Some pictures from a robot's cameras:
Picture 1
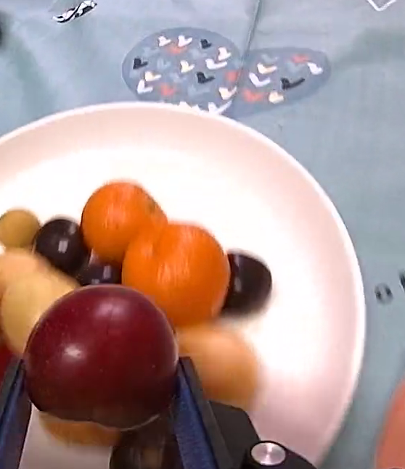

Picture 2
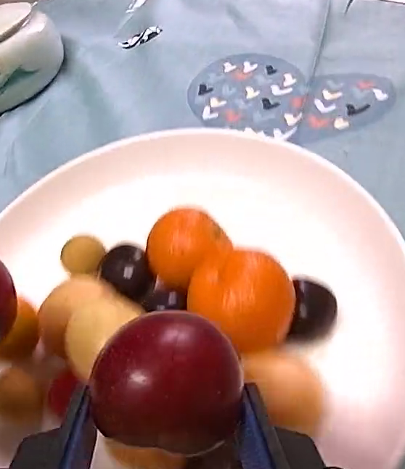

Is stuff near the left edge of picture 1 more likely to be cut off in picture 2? No
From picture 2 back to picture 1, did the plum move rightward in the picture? No
